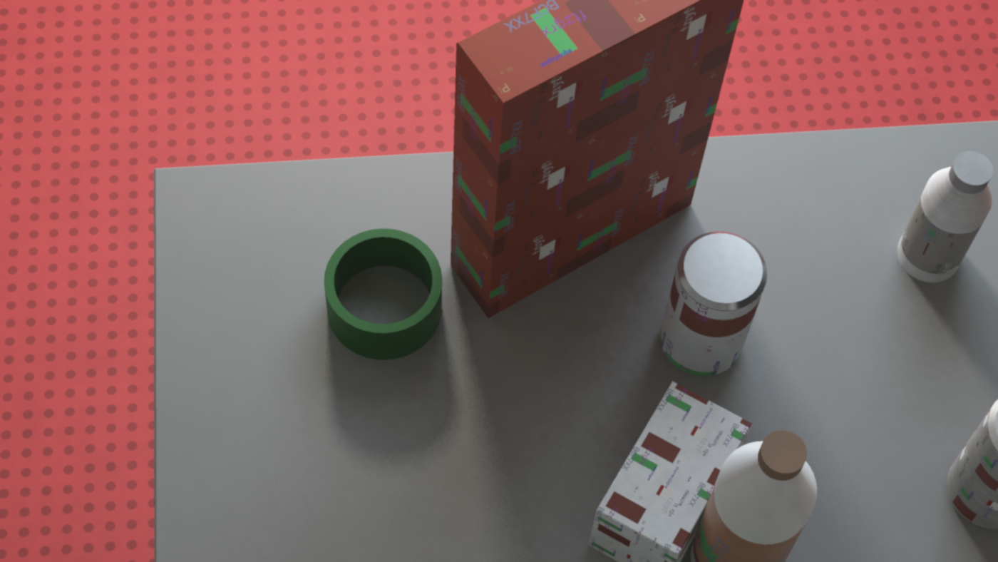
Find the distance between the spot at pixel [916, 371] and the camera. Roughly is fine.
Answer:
Approximately 1.4 metres
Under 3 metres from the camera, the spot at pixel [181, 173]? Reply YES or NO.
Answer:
YES
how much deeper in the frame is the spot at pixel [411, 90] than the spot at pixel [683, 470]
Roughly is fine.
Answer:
Approximately 1.0 metres
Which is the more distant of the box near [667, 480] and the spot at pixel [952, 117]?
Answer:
The spot at pixel [952, 117]
